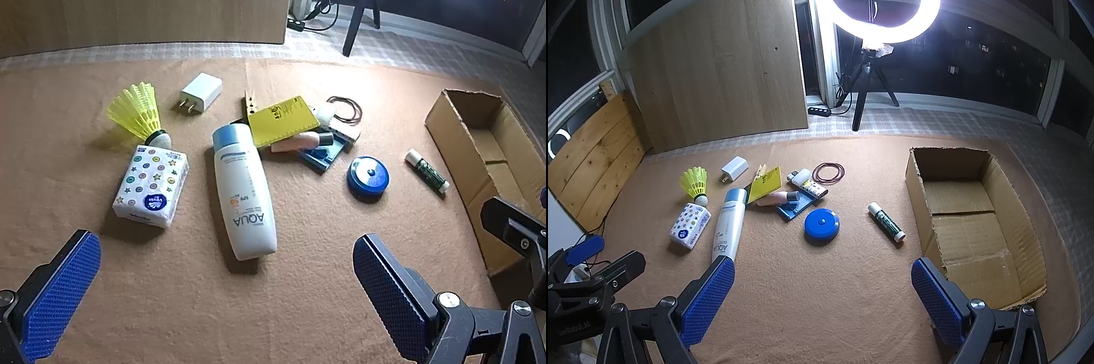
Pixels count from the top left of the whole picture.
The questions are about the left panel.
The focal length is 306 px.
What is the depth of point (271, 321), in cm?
22.5
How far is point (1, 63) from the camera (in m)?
0.46
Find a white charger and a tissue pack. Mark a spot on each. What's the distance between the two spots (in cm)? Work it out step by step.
White charger: at (202, 93), depth ≈ 37.2 cm
Tissue pack: at (151, 187), depth ≈ 27.5 cm
Difference across the image ≈ 10.8 cm
Depth difference = 37.2 - 27.5 = 9.7 cm
Distance = √(difference across the image² + depth difference²) = √(10.8² + 9.7²) = 14.5 cm
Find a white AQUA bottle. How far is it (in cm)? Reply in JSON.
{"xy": [245, 192], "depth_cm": 27.8}
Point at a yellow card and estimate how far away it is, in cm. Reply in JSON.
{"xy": [282, 115], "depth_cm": 34.4}
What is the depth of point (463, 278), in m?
0.24
